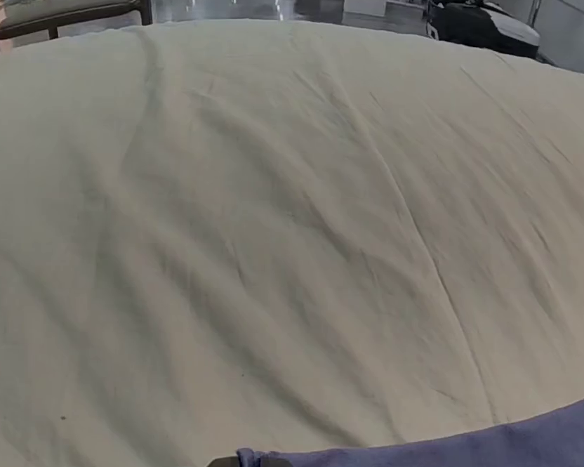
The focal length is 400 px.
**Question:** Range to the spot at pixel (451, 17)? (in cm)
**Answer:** 206.5

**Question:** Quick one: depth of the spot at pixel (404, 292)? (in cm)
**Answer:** 22.4

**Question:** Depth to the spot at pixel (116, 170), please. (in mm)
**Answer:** 289

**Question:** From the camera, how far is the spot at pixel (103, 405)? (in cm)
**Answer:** 15.8

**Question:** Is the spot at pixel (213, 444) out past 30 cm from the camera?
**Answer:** no

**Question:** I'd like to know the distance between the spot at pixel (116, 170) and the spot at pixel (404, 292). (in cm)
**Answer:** 22.8

